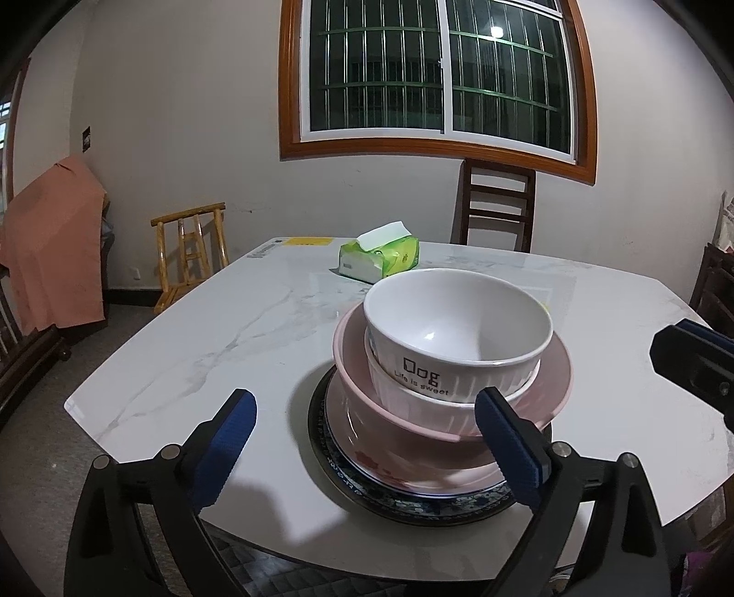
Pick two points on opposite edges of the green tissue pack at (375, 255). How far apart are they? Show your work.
Actual span ≈ 16.4 cm
Edges: (338, 270), (417, 239)
Apparent span = √((417 - 338)² + (270 - 239)²) = 85 px
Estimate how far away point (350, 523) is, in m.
0.155
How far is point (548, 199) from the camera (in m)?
1.066
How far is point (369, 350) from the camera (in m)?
0.165
